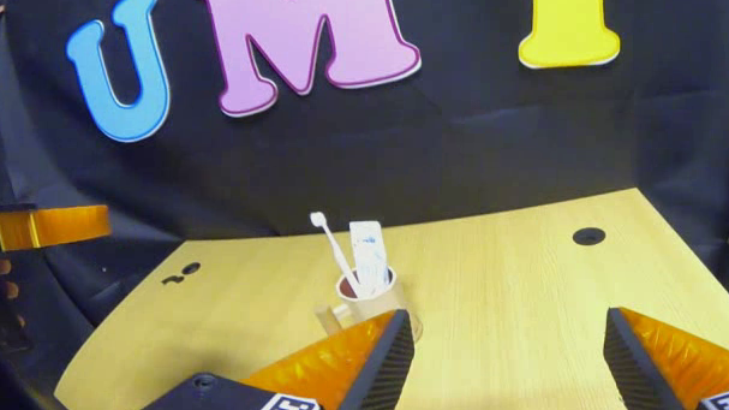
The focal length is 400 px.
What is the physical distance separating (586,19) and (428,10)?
25.0cm

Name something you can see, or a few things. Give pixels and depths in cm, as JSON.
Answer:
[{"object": "cup", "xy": [365, 308], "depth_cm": 47.3}, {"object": "desktop", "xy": [512, 330], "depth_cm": 44.7}]

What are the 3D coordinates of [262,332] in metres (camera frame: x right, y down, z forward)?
(-0.185, 0.238, 0.605)

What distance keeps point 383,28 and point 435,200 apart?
37.8 cm

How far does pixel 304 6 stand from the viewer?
1.766 feet

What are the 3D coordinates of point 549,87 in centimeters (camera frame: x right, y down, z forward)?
(29.4, -21.7, 54.6)

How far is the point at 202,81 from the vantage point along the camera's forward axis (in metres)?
0.647

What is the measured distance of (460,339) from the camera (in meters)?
0.468

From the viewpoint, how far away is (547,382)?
1.148 feet

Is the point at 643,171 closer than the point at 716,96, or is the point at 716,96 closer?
the point at 716,96

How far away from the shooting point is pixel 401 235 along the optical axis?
78.3cm

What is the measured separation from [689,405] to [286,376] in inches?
4.56

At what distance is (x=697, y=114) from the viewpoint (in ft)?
1.579

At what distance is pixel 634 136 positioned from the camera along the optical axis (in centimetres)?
55.8

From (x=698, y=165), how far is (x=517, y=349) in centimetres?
53.9

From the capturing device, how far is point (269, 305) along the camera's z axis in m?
0.676

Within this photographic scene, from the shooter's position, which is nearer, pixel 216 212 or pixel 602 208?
pixel 602 208

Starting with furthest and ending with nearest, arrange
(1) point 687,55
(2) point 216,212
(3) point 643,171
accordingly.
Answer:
(2) point 216,212 > (3) point 643,171 > (1) point 687,55
